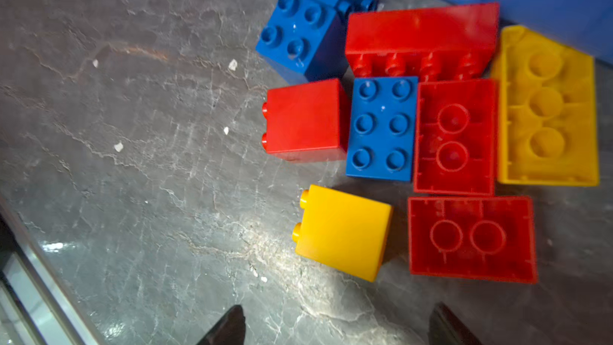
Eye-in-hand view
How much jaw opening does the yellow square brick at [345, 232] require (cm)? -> about 3.9 cm
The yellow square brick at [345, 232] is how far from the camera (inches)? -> about 4.4 in
